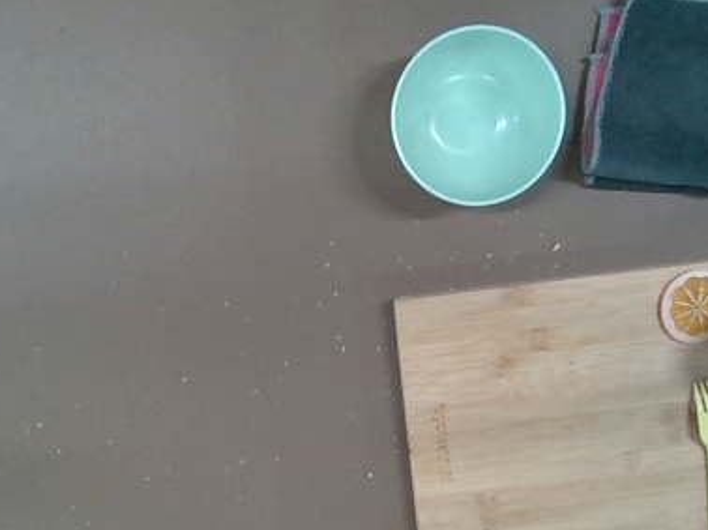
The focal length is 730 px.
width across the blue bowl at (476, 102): 118 millimetres
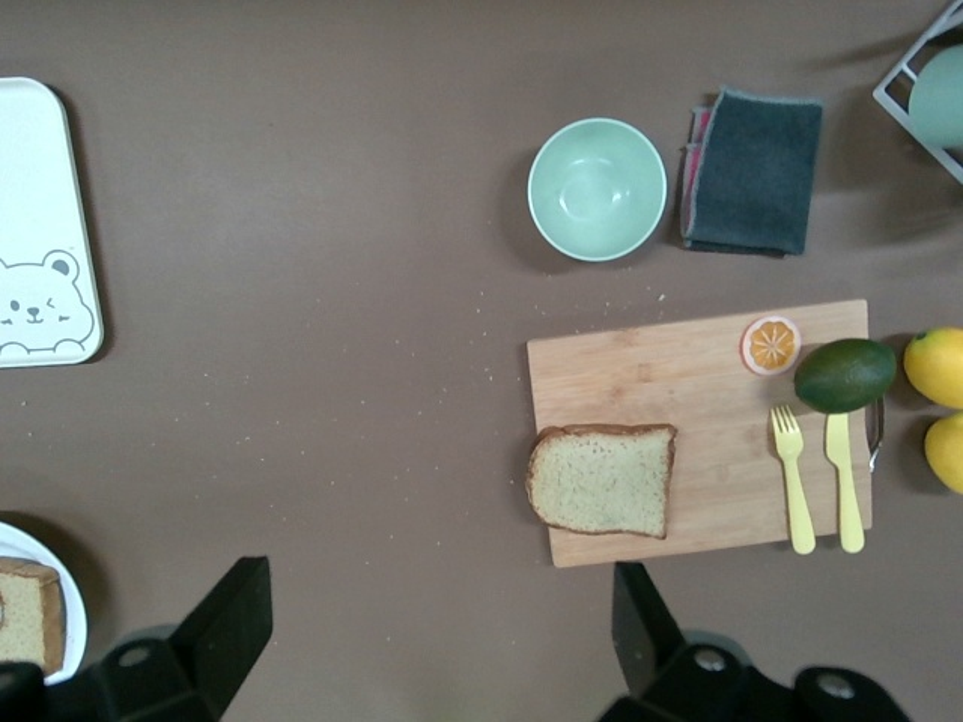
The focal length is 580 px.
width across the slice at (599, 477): 136 millimetres
